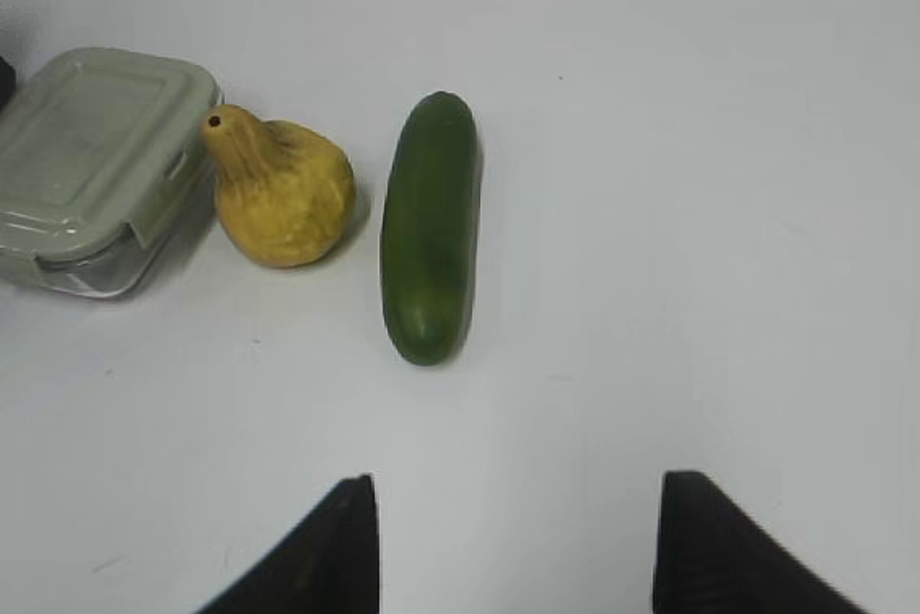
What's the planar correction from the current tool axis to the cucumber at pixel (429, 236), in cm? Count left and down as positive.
+3.7, +3.1
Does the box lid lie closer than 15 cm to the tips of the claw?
No
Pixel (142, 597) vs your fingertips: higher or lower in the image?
Lower
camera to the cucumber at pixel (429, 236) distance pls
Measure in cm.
38.3
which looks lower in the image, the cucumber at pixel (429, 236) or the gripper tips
The gripper tips
